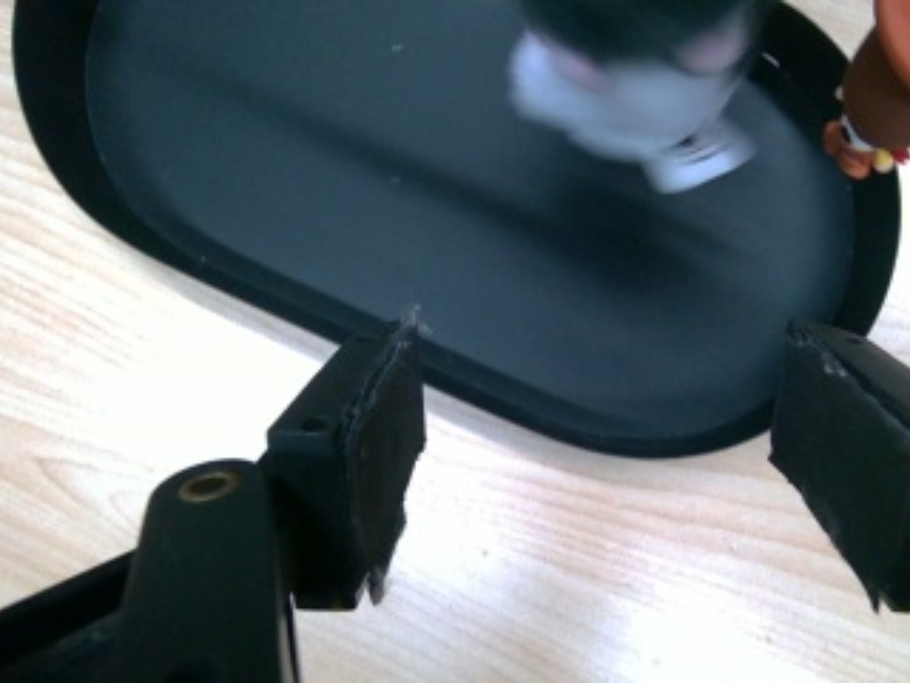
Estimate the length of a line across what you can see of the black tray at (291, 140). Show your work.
Actual span ≈ 26.8 cm
Edges: (94, 218), (896, 234)
Span in pixels = sqrt((896 - 94)^2 + (234 - 218)^2) = 802 px
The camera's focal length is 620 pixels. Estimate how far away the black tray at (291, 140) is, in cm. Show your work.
Depth = focal length * actual span / span in pixels = 620 * 26.8 / 802 = 20.7 cm
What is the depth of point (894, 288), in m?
0.217
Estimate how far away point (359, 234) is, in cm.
22.4
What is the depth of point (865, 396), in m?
0.081
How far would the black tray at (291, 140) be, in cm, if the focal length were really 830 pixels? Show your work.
Depth = focal length * actual span / span in pixels = 830 * 26.8 / 802 = 27.7 cm
